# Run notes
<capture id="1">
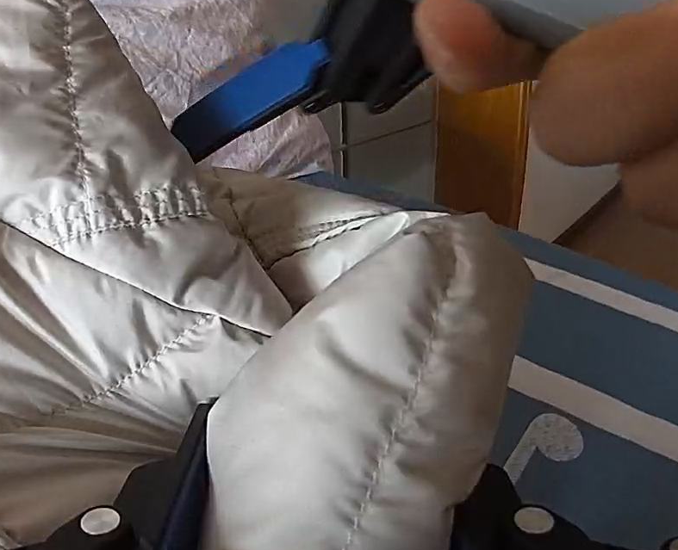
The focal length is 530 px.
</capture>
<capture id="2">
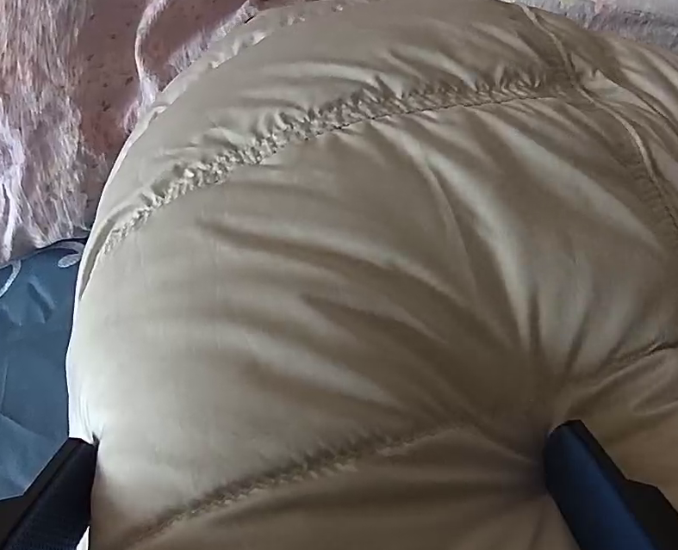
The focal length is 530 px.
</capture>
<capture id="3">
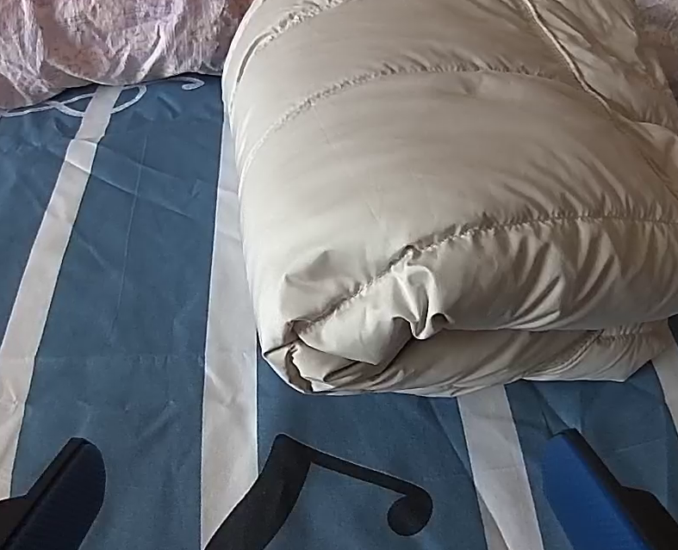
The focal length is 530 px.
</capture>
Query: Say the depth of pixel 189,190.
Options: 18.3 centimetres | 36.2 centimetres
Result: 36.2 centimetres
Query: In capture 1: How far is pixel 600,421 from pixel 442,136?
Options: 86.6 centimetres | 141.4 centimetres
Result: 141.4 centimetres
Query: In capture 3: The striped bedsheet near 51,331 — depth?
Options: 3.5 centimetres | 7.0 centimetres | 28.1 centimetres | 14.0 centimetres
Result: 28.1 centimetres
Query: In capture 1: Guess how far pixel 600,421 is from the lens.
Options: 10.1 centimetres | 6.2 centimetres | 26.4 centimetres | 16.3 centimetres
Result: 26.4 centimetres
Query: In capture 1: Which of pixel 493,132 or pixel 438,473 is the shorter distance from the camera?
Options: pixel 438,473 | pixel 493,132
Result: pixel 438,473
